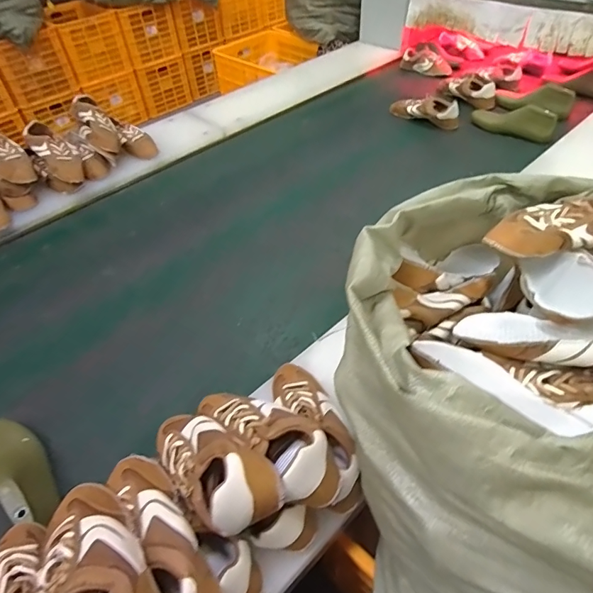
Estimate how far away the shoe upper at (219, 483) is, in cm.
52.7
